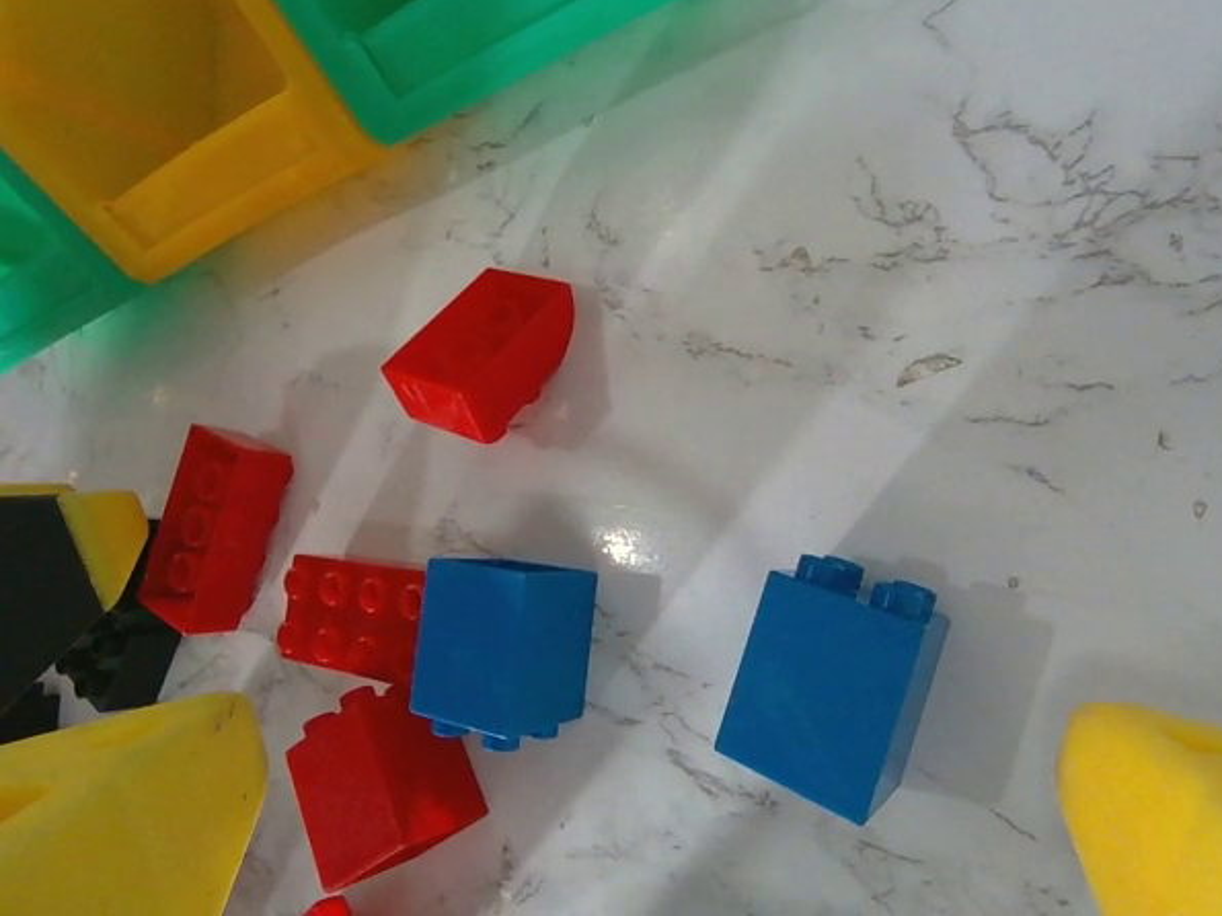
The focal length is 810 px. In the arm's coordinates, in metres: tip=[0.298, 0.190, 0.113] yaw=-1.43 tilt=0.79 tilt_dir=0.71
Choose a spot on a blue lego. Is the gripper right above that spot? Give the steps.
Blue lego: at (832, 693)
Going straight down, the gripper lands at: (835, 690)
Error right in the image ≈ -0.001 m
Error up in the image ≈ -0.001 m
Image right, in the arm's axes = (cos(yaw), sin(yaw)) = (cos(-1.43), sin(-1.43)) = (0.140, -0.990)
Image up, in the arm's axes = (-sin(yaw), cos(yaw)) = (0.990, 0.140)
Move = error right × image right + error up × image up = -0.001 × (0.140, -0.990) + (-0.001) × (0.990, 0.140) = (-0.001, 0.001) m
New position = tip + move = (0.298, 0.190) + (-0.001, 0.001) = (0.297, 0.191) m
Distance to move = √((-0.001)² + 0.001²) = 0.001 m
Lined up (within 0.02 m)? 0.001 < 0.02, so yes
